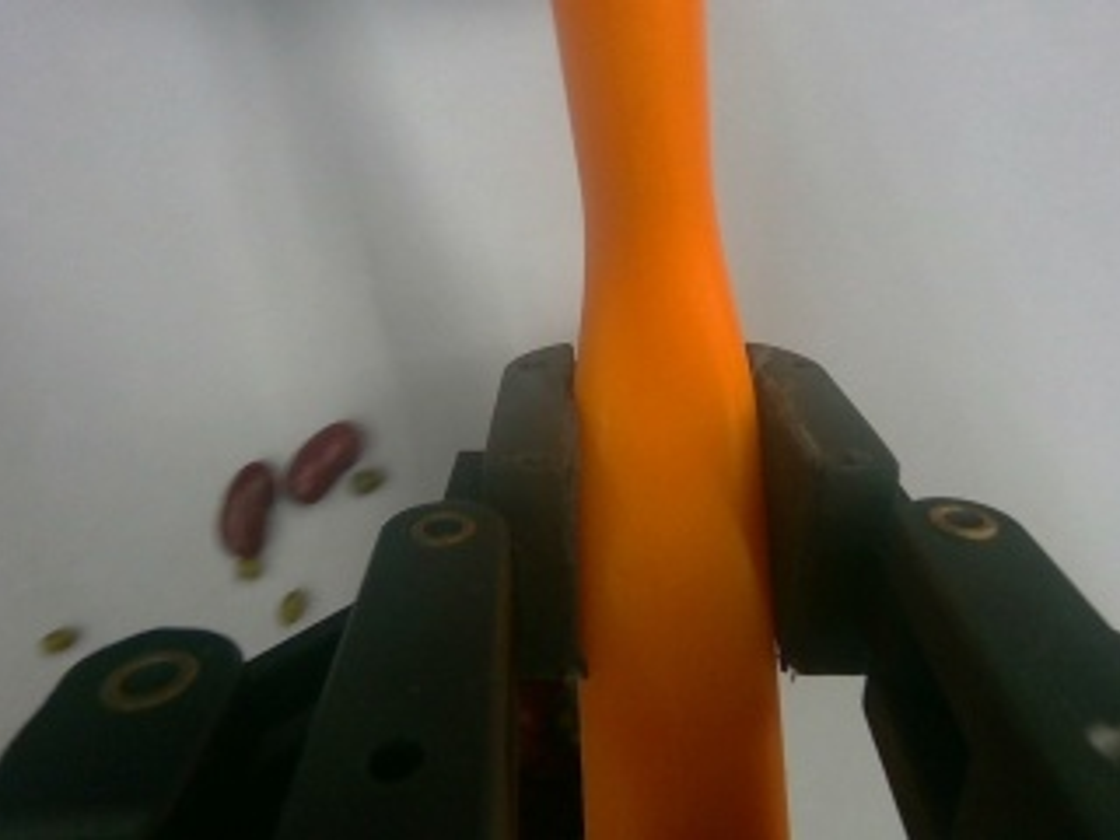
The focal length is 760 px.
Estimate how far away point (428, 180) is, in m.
0.147
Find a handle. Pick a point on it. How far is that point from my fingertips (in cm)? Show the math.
Where the fingertips would meet: pixel (660, 463), depth ≈ 11.2 cm
Handle: pixel (656, 526), depth ≈ 7.9 cm
Ahead = object depth - fingertip depth = 7.9 - 11.2 = -3.3 cm
Right of the fingertips ≈ -0.3 cm
Down from the fingertips ≈ 0.5 cm
Straight-line distance = sqrt(ahead^2 + right^2 + down^2) = sqrt((-3.3)^2 + (-0.3)^2 + 0.5^2) = 3.4 cm
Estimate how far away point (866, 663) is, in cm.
8.1
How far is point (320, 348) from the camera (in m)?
0.136
